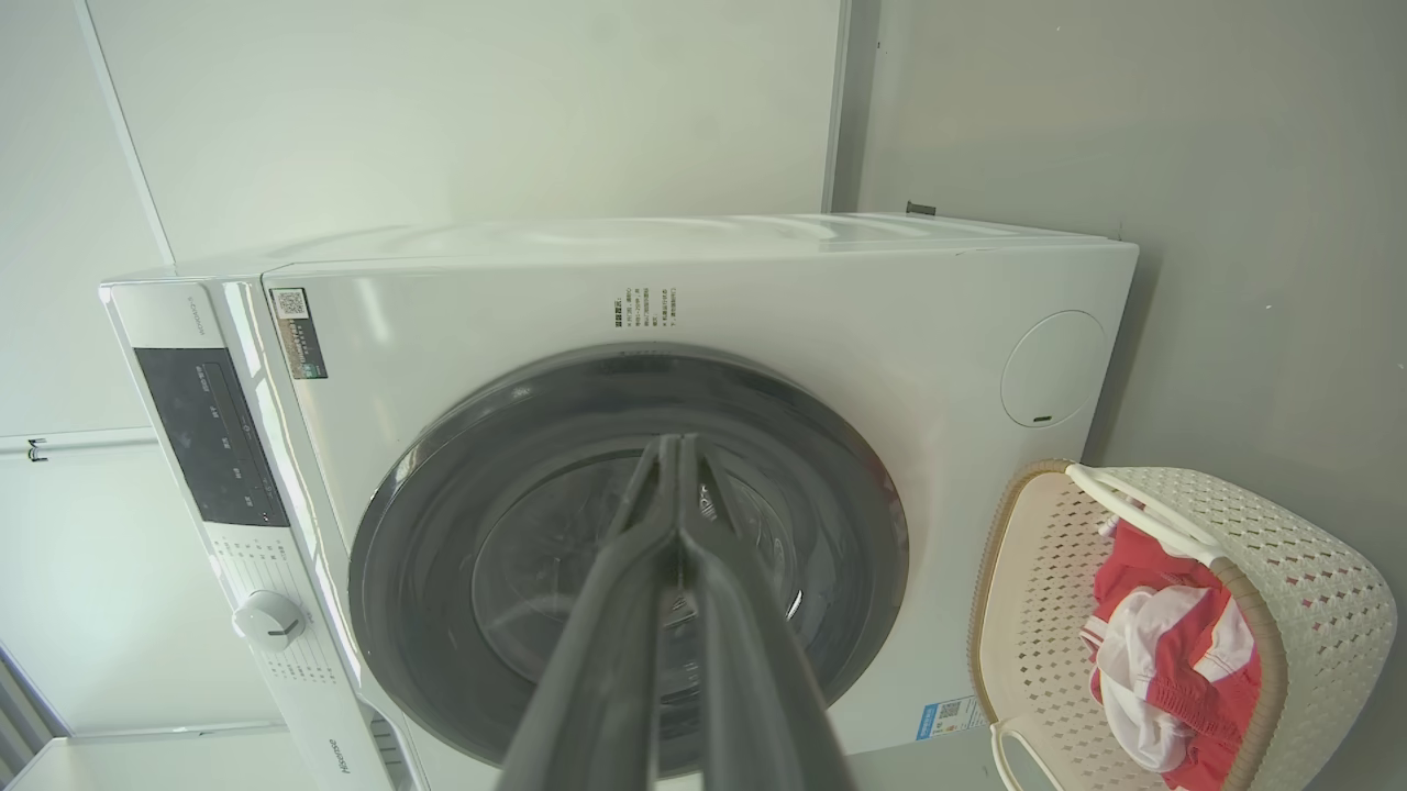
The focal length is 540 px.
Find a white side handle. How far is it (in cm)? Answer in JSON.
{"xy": [1155, 517], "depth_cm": 33.3}
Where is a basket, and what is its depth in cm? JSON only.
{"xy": [1223, 523], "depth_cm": 32.5}
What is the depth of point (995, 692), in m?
0.536
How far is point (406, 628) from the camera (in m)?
0.467
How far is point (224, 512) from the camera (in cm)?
45.4
